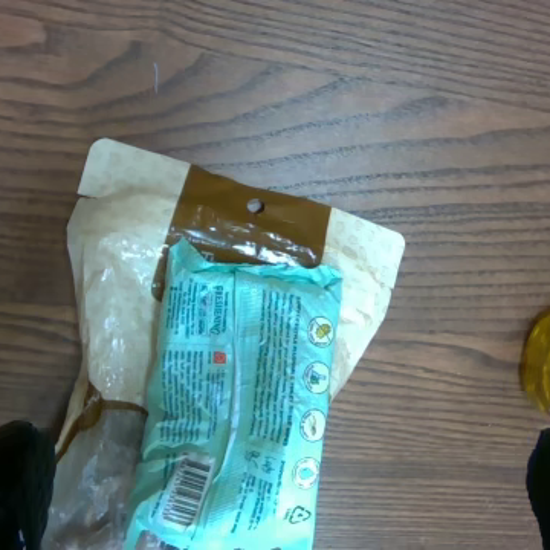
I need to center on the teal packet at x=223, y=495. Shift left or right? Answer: It's left for the teal packet.
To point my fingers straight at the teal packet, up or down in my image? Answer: Looks like down.
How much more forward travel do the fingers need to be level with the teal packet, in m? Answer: 0.068 m or so.
